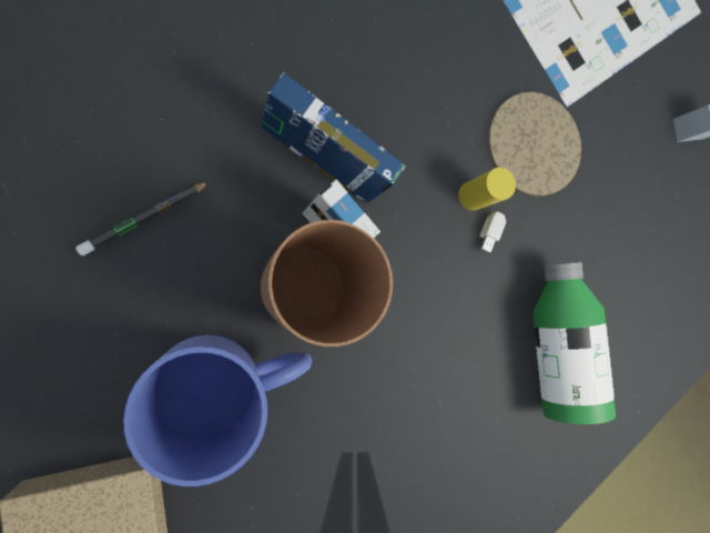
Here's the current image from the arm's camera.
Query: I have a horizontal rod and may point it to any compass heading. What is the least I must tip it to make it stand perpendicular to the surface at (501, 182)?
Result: 90 deg
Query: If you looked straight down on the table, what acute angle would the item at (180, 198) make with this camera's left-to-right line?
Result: 33 deg
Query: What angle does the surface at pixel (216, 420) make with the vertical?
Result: 90 deg
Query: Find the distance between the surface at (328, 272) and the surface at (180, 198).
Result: 125mm
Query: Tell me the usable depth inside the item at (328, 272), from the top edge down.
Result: 109mm
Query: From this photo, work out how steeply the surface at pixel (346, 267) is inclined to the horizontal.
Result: 88 deg
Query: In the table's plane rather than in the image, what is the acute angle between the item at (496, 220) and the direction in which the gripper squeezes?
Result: 66 deg
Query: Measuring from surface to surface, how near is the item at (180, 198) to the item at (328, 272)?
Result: 73mm
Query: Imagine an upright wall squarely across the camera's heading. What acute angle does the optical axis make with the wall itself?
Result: 15 deg
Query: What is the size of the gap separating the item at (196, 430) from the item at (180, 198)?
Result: 88mm
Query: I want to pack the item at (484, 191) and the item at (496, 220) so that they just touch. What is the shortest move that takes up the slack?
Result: 11mm
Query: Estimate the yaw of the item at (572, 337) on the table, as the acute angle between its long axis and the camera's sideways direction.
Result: 85 deg
